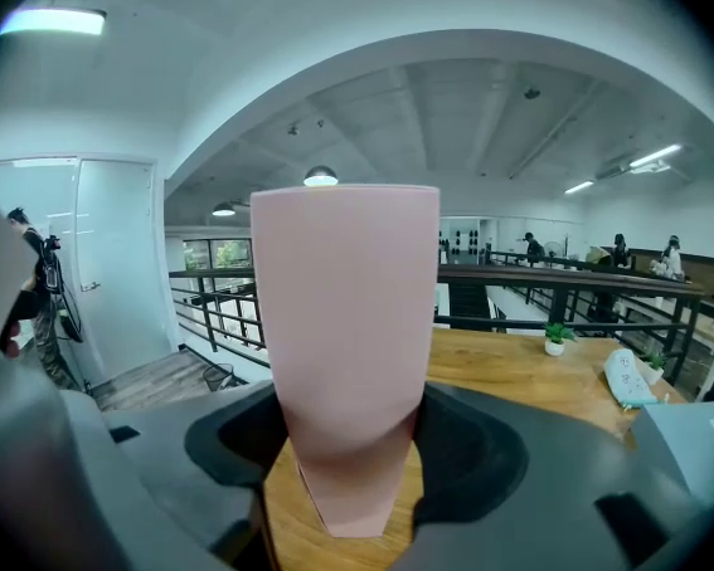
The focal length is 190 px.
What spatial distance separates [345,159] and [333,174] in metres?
2.345

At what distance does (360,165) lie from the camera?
15.567ft

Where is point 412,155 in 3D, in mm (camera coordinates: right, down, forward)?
(1460, -3416, 4340)

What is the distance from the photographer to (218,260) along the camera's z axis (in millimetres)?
5349

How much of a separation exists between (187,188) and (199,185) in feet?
1.118

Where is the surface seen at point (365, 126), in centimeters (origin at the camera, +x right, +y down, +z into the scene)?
(18.5, -313.6, 311.5)

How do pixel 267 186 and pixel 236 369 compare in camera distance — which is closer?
pixel 236 369

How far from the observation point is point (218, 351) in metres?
1.737

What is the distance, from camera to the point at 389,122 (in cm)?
303.1

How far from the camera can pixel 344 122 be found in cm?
292.9

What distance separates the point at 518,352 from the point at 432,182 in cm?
642.3

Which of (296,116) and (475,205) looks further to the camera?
(475,205)

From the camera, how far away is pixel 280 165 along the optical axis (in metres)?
4.061

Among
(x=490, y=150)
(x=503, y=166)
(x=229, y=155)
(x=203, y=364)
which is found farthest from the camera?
(x=503, y=166)

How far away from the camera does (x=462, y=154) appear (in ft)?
13.425

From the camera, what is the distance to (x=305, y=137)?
318.4 centimetres

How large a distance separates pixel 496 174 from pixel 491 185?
1.253 feet
